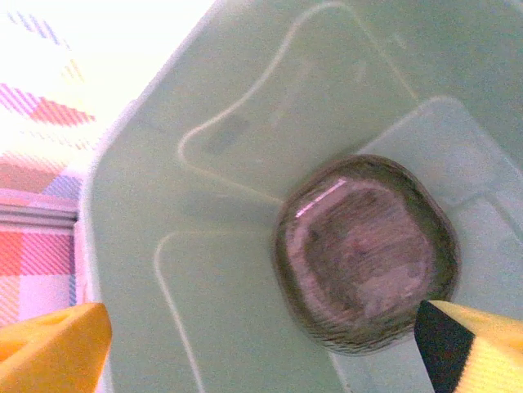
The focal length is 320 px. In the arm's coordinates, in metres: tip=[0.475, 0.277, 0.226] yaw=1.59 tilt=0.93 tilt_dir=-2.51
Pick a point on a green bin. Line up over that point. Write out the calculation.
Green bin: pixel (155, 205)
Going straight down, the gripper lands at: (419, 295)
Error right in the image ~ -0.140 m
Error up in the image ~ 0.066 m
Image right, in the arm's axes = (cos(yaw), sin(yaw)) = (cos(1.59), sin(1.59)) = (-0.019, 1.000)
Image up, in the arm's axes = (-sin(yaw), cos(yaw)) = (-1.000, -0.019)
Move = error right * image right + error up * image up = -0.140 * (-0.019, 1.000) + 0.066 * (-1.000, -0.019) = (-0.063, -0.141) m
New position = tip + move = (0.475, 0.277) + (-0.063, -0.141) = (0.412, 0.136) m
Distance to move = sqrt((-0.063)**2 + (-0.141)**2) = 0.154 m
Lined up before moving (within 0.02 m)? 0.154 >= 0.02, so no
